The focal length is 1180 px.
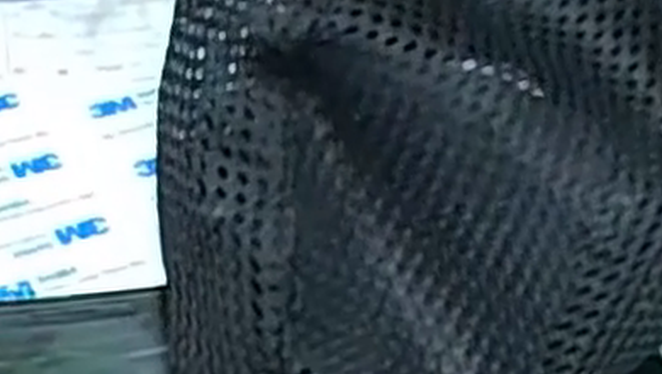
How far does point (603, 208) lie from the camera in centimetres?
22.8

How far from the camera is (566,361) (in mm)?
233

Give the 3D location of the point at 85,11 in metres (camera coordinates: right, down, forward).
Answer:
(-0.072, -0.052, 0.348)

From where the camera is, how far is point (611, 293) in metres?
0.231

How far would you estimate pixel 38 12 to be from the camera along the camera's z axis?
1.131 feet

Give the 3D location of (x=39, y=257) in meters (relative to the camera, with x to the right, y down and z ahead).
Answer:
(-0.067, 0.016, 0.275)

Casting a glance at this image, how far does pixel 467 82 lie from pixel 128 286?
98 millimetres

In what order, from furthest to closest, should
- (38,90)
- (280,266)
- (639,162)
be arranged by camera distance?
(38,90) > (639,162) > (280,266)

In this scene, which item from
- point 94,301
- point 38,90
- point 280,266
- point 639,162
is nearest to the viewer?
point 280,266

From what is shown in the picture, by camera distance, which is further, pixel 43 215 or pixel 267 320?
pixel 43 215

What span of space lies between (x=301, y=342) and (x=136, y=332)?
0.076m

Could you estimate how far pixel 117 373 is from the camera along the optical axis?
0.944 feet

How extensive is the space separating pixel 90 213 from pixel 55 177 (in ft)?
0.052

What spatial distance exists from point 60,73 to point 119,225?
0.211ft

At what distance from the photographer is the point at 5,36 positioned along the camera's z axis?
13.26 inches

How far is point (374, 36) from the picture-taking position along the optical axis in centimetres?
22.0

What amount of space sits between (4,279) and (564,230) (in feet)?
0.415

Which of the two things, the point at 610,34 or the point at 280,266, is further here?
the point at 610,34

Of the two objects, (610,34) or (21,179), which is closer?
(610,34)

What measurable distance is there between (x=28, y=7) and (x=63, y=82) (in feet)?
0.106

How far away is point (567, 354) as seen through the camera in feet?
0.764

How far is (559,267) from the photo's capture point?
22.9 cm

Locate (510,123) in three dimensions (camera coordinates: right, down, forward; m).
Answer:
(0.034, -0.012, 0.223)
